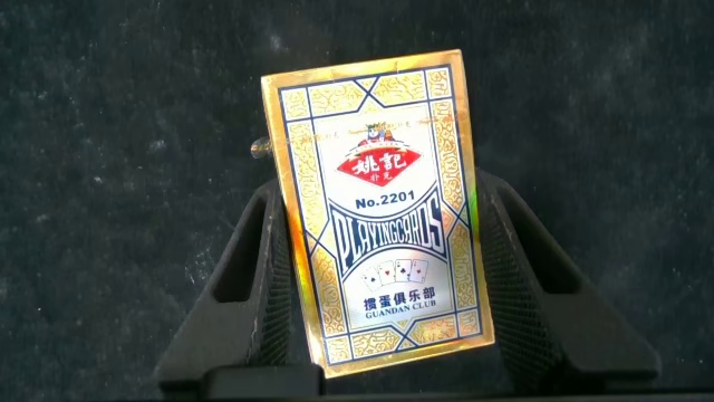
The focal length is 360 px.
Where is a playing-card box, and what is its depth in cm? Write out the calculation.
Position in the image: (370, 126)
Edges: (360, 62), (409, 360)
Size in pixels = sqrt((409 - 360)**2 + (360 - 62)**2) = 302 px
True size ~ 9.6 cm
Distance from the camera = focal length * true size / size in pixels = 360 * 9.6 / 302 = 11.4 cm
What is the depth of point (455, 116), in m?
0.113
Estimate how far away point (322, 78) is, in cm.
10.7
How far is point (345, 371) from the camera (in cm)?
11.9
